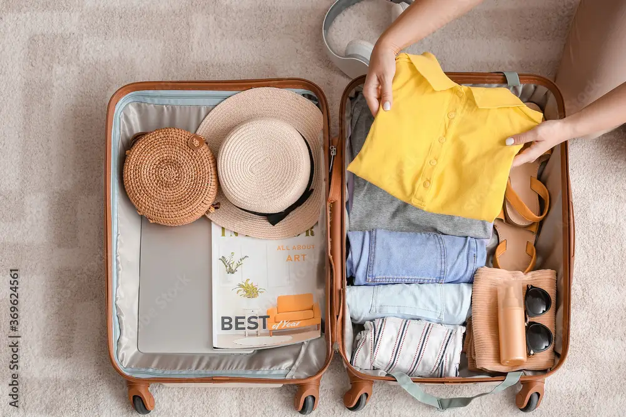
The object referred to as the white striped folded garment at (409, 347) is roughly 0.20 meters long.
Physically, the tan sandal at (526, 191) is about 0.24 meters in length.
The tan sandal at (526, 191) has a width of 0.09 meters.
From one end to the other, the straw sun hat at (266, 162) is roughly 0.29 meters.
